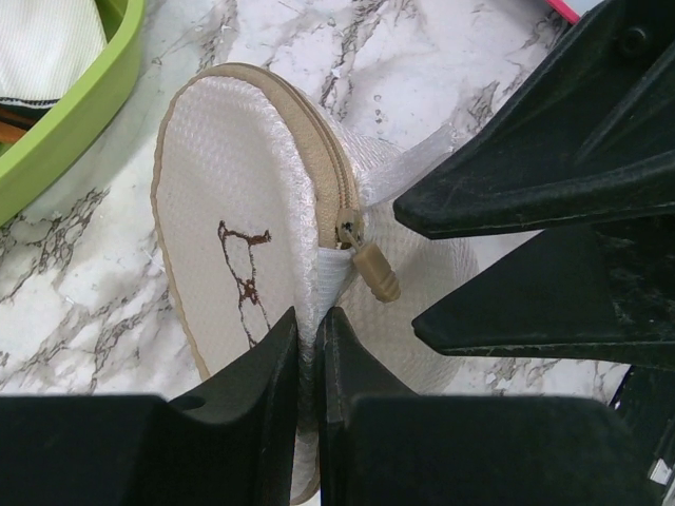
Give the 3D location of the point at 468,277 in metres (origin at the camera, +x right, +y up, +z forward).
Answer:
(0.054, -0.010, 0.190)

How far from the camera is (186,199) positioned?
196mm

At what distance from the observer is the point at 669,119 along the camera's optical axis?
0.306ft

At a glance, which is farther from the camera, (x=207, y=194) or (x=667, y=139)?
(x=207, y=194)

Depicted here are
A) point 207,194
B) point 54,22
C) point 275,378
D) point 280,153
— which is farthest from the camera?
point 54,22

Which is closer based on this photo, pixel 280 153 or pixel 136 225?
pixel 280 153

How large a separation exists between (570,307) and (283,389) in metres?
0.079

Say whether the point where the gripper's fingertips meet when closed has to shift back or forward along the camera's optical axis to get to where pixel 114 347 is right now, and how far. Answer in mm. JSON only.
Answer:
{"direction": "forward", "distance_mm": 145}

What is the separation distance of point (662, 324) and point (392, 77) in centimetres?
29.6

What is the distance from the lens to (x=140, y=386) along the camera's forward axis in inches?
11.48

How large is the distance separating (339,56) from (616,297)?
299 millimetres

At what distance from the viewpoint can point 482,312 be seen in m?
0.122

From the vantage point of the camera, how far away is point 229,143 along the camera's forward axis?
0.161 m

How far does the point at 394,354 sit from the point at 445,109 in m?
0.254

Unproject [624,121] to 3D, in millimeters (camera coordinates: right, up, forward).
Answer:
(60, 27, 95)

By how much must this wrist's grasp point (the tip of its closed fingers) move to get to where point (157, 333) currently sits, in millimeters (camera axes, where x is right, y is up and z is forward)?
(-110, -33, 150)

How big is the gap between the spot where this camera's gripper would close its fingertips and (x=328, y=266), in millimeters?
34

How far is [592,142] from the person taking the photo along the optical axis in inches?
3.72

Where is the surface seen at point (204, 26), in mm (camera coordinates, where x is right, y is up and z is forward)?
(-101, 171, 345)

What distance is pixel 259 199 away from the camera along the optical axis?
0.499 ft

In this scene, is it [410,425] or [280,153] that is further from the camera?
[280,153]

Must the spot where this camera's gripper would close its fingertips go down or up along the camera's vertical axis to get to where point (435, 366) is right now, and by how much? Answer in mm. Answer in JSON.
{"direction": "down", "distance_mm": 25}

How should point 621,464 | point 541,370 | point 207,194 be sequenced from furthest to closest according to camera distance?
1. point 541,370
2. point 207,194
3. point 621,464

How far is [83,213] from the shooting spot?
0.308 metres

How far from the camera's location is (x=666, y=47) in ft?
0.352

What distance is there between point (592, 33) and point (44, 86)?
11.89 inches

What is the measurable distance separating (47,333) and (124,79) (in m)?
0.170
